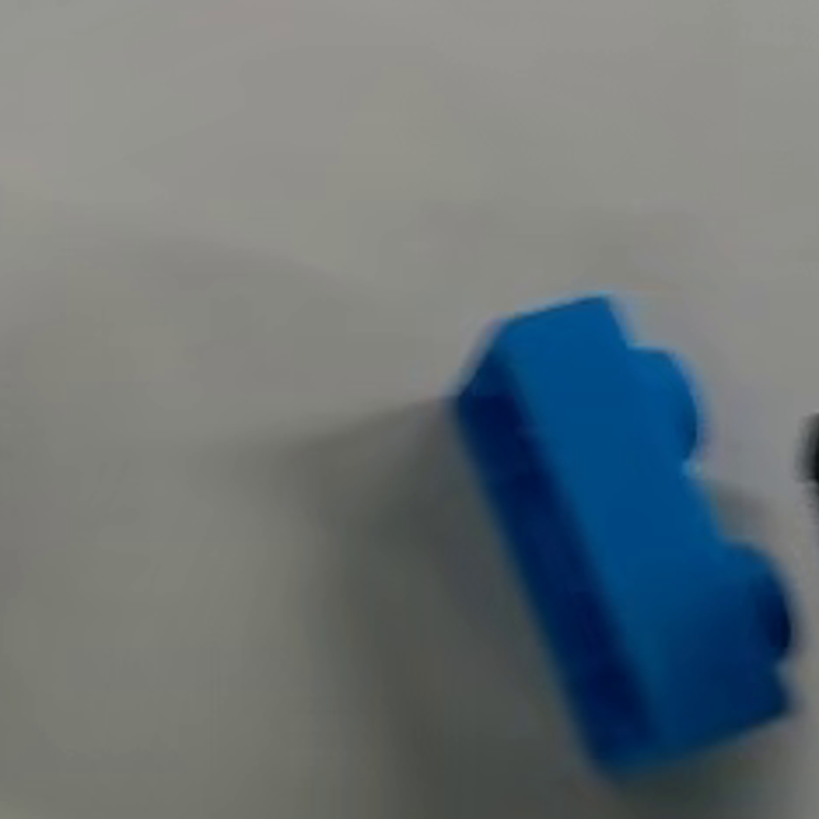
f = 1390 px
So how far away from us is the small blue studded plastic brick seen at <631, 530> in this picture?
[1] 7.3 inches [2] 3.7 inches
2
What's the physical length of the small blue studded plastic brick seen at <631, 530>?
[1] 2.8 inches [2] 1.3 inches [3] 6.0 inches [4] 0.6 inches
2
